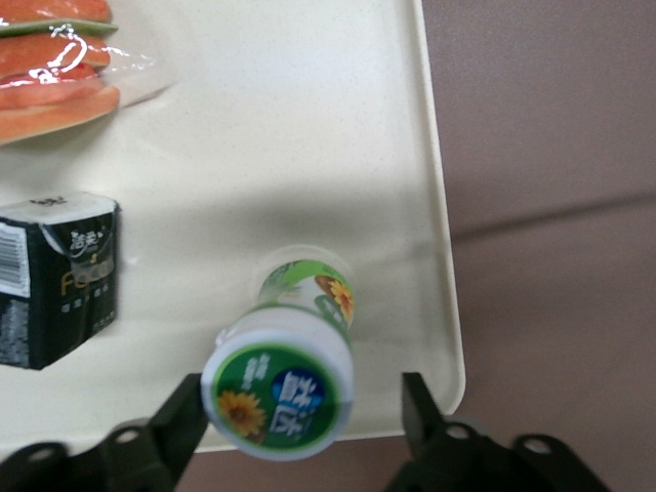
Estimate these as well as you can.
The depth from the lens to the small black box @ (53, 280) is 17 centimeters.
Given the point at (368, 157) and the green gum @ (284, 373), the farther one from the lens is the point at (368, 157).
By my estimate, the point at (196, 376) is 14 centimeters from the camera.
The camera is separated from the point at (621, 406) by 22 centimeters.
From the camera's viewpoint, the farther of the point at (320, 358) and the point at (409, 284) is the point at (409, 284).
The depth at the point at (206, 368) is 13 centimeters.
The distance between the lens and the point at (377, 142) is 19 centimeters.
